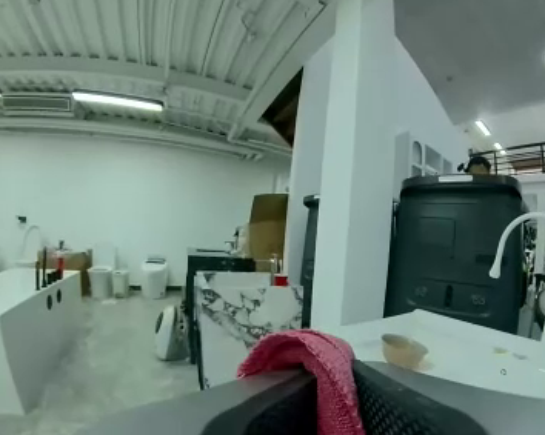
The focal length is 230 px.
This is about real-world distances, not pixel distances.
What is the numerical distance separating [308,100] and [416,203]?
1497 mm

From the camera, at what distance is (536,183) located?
285.2 centimetres

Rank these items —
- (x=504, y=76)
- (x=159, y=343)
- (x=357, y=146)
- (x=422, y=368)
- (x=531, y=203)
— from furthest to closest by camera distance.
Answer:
(x=531, y=203), (x=504, y=76), (x=159, y=343), (x=357, y=146), (x=422, y=368)

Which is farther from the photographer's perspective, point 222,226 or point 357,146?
point 222,226

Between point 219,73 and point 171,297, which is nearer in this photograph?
point 219,73

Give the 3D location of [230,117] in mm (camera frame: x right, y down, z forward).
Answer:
(-759, -1701, 4012)

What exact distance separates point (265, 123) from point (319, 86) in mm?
1747

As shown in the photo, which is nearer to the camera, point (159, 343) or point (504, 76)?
point (159, 343)

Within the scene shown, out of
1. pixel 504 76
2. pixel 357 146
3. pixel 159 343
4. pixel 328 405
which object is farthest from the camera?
pixel 504 76

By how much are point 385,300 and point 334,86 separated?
105.4cm

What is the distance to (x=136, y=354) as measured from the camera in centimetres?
185.1

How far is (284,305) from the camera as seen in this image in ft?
3.42

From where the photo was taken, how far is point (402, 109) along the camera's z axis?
2324 mm

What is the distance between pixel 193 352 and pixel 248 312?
1.27 meters

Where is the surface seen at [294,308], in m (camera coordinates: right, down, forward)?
(0.095, 0.434, 1.062)

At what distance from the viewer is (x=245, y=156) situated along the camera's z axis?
193.17 inches

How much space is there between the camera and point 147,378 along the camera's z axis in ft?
4.88

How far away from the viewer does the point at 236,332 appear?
96.6cm

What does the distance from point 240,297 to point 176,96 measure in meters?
3.59

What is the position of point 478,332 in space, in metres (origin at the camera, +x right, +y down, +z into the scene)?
(0.559, 0.316, 0.430)

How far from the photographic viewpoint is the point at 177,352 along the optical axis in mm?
1823

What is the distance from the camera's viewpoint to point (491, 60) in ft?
8.25

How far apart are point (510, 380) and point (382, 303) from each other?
0.62 metres
